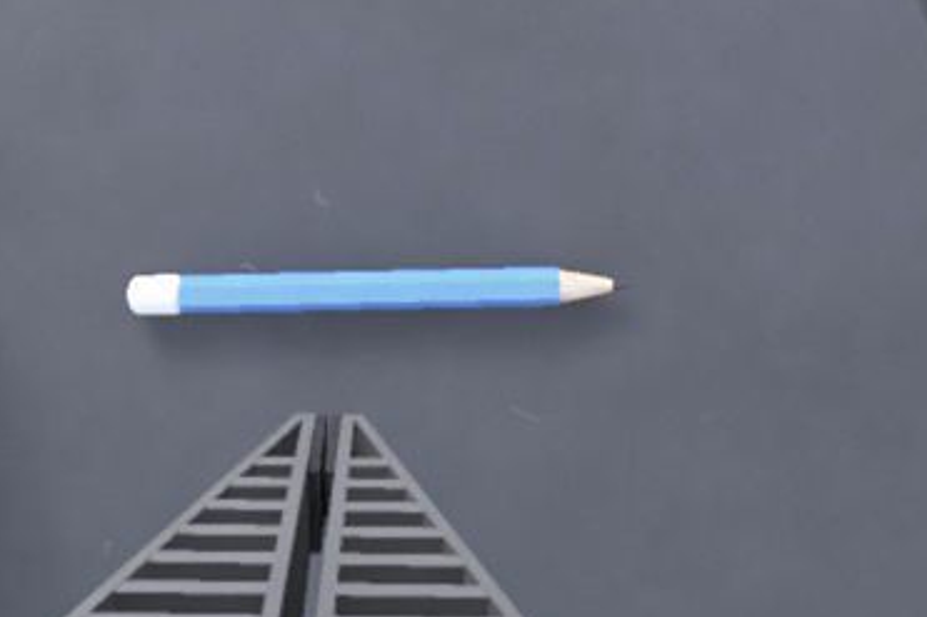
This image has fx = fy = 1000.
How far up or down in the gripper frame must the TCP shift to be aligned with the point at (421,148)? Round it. up: 2 centimeters
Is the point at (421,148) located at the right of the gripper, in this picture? yes
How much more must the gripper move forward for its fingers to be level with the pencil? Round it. 7 centimeters
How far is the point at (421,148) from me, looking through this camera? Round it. 23 centimeters
